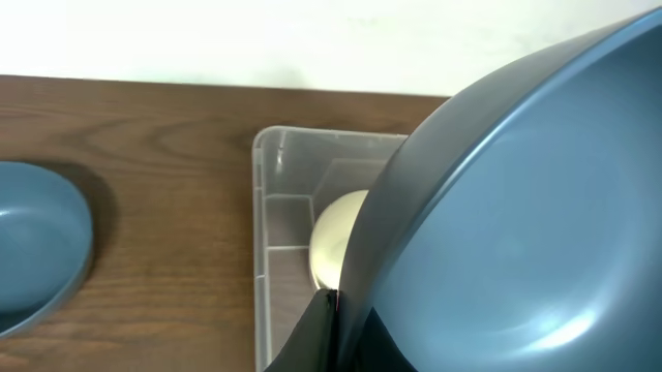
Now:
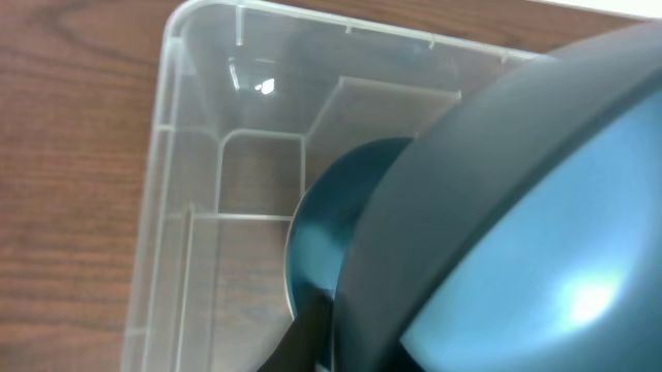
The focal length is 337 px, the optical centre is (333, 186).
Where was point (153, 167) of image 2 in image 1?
[257, 206]
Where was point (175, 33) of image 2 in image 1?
[257, 146]
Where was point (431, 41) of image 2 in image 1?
[380, 137]
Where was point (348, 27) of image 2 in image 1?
[336, 135]
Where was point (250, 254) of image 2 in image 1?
[285, 272]
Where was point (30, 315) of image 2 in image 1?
[157, 316]
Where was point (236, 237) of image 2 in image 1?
[275, 261]
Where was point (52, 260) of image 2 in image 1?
[166, 283]
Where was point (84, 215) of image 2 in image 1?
[182, 254]
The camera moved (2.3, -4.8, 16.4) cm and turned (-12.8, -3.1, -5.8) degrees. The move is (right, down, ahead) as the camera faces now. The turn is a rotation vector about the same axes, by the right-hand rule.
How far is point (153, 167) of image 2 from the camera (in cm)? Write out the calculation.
Same point in image 1: (257, 206)
Lens distortion: small
With the camera's turn undone = (257, 206) rotated by (12.8, 3.1, 5.8) degrees = (277, 124)
Shift in x = 277 - 153 = 124 px
Pixels from centre = 277 - 333 = -56 px
Depth = (focal length * move right - pixels from centre * move ahead) / shift = (337 * 2.3 - (-56) * 16.4) / 124 = (775.1 - (-918.4)) / 124 = 1693.5 / 124 = 13.7 cm
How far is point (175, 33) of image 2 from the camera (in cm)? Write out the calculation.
Same point in image 1: (257, 146)
Lens distortion: small
With the camera's turn undone = (257, 146) rotated by (12.8, 3.1, 5.8) degrees = (281, 60)
Shift in x = 281 - 175 = 106 px
Pixels from centre = 281 - 333 = -52 px
Depth = (focal length * move right - pixels from centre * move ahead) / shift = (337 * 2.3 - (-52) * 16.4) / 106 = (775.1 - (-852.8)) / 106 = 1627.9 / 106 = 15.4 cm
